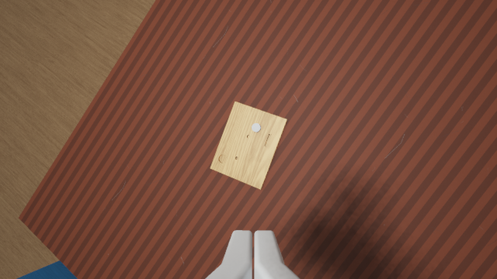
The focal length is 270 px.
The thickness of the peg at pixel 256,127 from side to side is 15 millimetres.
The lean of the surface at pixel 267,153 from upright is 90°.
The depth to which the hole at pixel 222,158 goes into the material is 5 millimetres.
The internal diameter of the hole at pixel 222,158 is 15 millimetres.
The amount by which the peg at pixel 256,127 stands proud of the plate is 7 millimetres.
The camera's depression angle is 77°.
